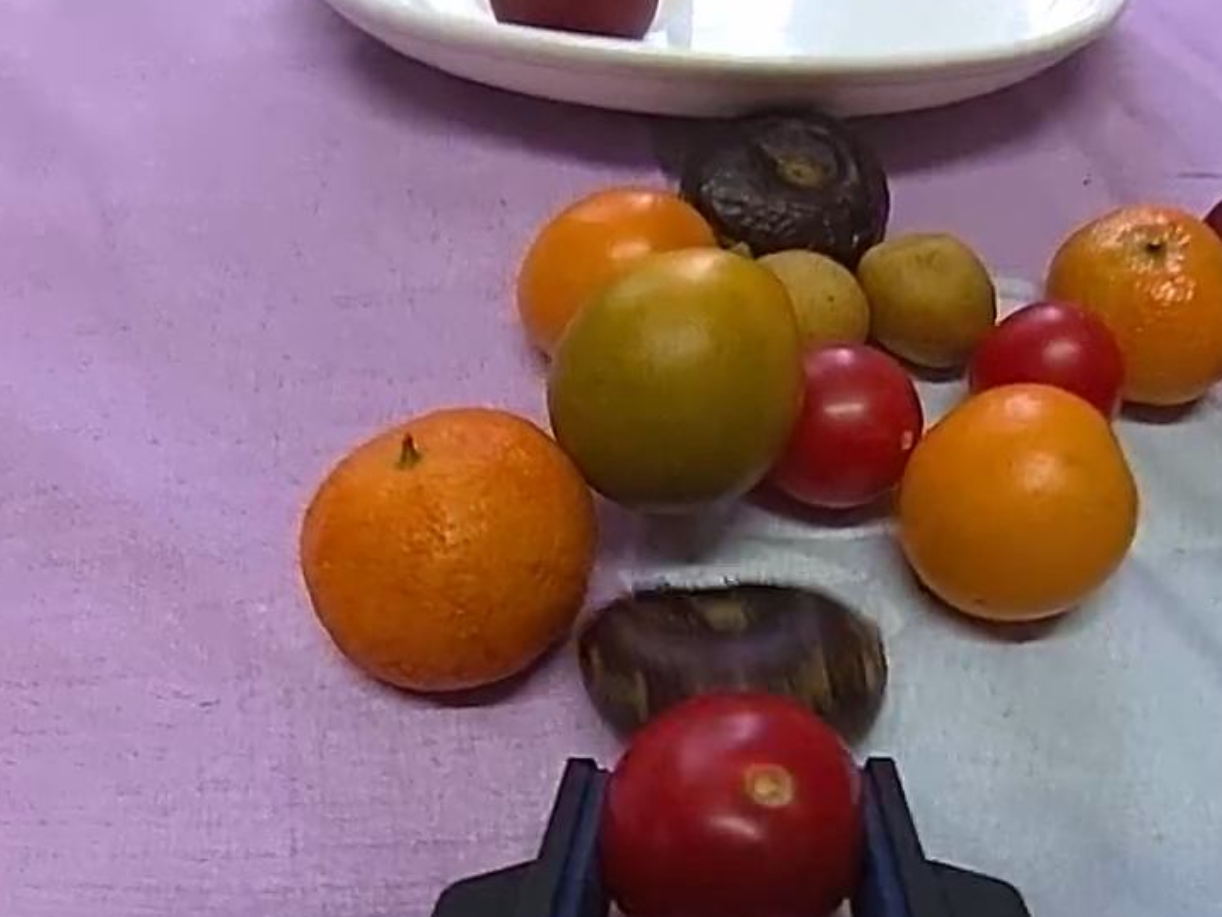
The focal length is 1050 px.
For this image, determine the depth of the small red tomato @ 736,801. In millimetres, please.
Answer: The depth is 101mm.
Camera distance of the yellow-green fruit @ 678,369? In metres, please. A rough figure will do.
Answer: About 0.15m from the camera.
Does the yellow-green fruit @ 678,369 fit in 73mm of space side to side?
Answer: yes
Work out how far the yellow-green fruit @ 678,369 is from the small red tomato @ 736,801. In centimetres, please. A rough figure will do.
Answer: It's about 7cm.
